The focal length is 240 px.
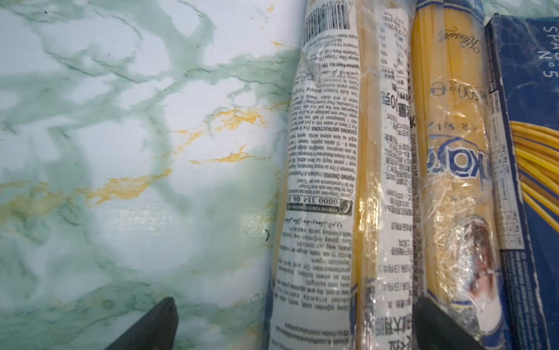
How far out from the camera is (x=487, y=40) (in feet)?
0.553

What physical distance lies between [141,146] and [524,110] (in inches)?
8.97

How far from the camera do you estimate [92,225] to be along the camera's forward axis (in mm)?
122

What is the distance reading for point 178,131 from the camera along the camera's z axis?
13.7cm

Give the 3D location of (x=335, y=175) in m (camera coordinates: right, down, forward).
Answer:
(0.028, 0.000, 0.116)

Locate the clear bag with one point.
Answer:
[329, 195]

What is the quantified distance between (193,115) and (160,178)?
37 mm

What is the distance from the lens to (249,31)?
0.156 meters

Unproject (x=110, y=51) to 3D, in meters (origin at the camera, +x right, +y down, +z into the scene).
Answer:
(-0.091, -0.063, 0.136)

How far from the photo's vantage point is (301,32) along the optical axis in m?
0.165

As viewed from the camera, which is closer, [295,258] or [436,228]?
[295,258]

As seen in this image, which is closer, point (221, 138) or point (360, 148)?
point (360, 148)

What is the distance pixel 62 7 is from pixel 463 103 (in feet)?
0.767

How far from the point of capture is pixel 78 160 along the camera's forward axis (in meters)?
0.125

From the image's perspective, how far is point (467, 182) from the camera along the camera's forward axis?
0.135m

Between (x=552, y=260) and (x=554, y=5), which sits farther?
(x=554, y=5)

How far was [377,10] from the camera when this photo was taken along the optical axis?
143mm
